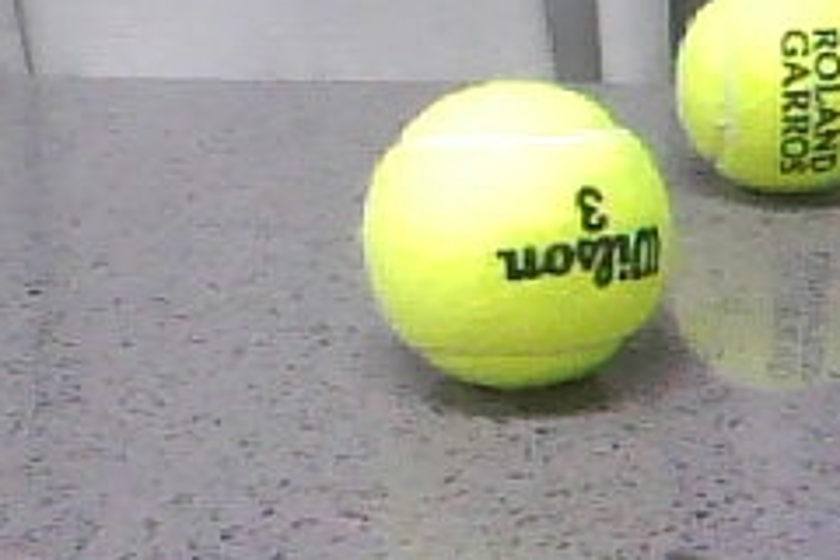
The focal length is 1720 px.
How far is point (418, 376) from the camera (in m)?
0.38
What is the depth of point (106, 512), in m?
0.33
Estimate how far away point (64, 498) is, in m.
0.33
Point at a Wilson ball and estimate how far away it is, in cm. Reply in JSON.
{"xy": [519, 236], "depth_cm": 34.4}
